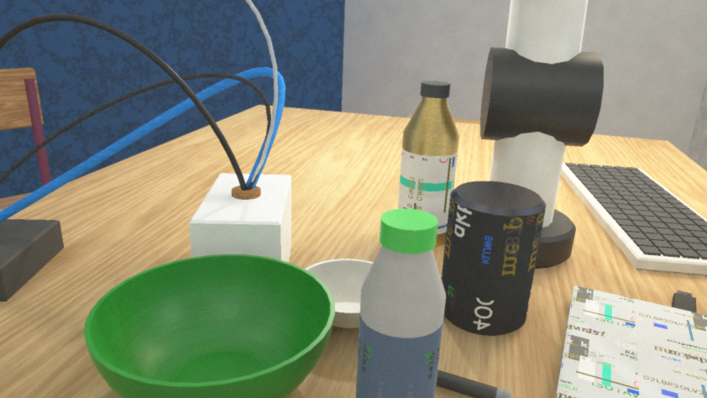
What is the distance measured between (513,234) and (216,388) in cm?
23.6

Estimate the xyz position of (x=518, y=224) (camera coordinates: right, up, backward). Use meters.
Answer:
(0.122, -0.019, -0.396)

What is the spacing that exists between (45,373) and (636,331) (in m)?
0.436

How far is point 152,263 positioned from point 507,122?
1.219 feet

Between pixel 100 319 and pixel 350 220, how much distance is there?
35.0 centimetres

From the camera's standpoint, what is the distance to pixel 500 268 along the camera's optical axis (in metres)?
0.408

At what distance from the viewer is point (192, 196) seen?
0.709 m

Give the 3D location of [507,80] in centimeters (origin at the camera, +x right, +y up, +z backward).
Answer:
(14.4, 11.1, -50.4)

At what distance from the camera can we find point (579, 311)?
44.3 cm

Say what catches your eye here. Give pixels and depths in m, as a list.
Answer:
- bowl (211, 334): 0.404 m
- bottle (430, 156): 0.551 m
- can (490, 255): 0.405 m

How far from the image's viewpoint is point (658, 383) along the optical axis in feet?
1.181

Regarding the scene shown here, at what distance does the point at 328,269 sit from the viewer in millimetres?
481

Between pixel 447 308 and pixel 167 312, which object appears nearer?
pixel 167 312

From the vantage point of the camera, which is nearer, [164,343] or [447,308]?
[164,343]

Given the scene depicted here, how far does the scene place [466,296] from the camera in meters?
0.425

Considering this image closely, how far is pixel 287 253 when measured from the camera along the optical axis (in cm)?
51.3

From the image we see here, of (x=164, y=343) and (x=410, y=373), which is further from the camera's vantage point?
(x=164, y=343)

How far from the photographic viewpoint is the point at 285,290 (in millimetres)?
409
